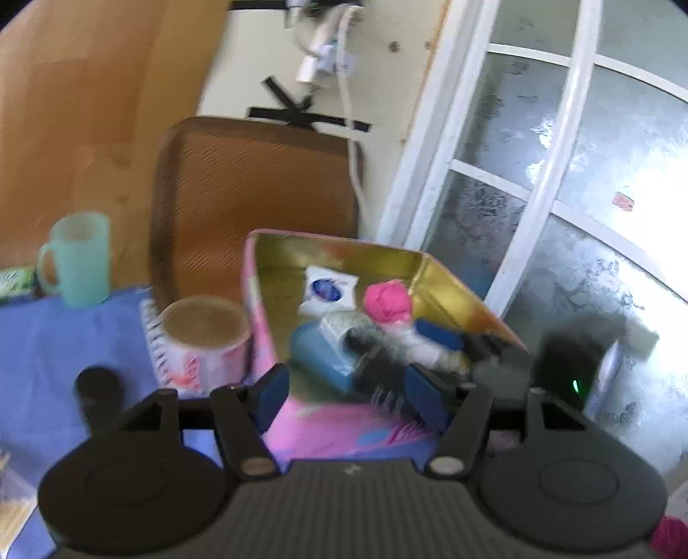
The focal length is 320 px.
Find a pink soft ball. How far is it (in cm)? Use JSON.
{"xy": [387, 299], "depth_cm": 41.5}
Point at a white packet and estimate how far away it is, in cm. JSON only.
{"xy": [329, 290], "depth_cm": 44.4}
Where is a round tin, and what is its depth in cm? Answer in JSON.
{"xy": [202, 340], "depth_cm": 24.2}
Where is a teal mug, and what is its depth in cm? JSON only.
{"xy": [77, 258], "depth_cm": 26.4}
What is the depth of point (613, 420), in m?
0.35
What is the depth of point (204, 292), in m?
0.41
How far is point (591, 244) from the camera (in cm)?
37.3
